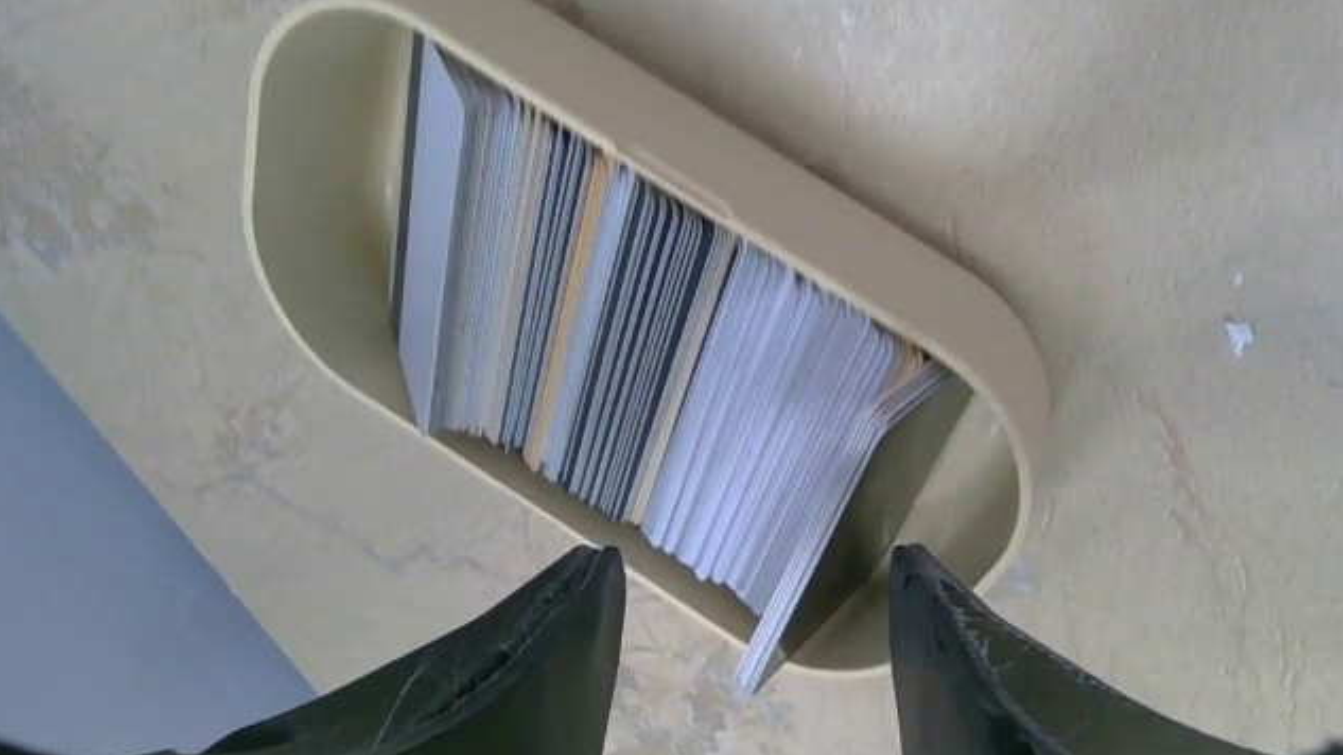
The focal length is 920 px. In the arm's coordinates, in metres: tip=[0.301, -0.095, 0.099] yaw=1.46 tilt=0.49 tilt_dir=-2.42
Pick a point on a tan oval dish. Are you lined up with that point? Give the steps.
Tan oval dish: at (947, 482)
Spot straight below the gripper: (844, 433)
Offset right in the image ≈ 0.016 m
Offset up in the image ≈ -0.027 m
Image right, in the arm's axes = (cos(yaw), sin(yaw)) = (cos(1.46), sin(1.46)) = (0.111, 0.994)
Image up, in the arm's axes = (-sin(yaw), cos(yaw)) = (-0.994, 0.111)
Move = offset right × image right + offset up × image up = 0.016 × (0.111, 0.994) + (-0.027) × (-0.994, 0.111) = (0.029, 0.013) m
Goal = tip + move = (0.301, -0.095) + (0.029, 0.013) = (0.330, -0.082) m
Distance to move = √(0.029² + 0.013²) = 0.032 m
Lined up (within 0.02 m)? 0.032 ≥ 0.02, so no
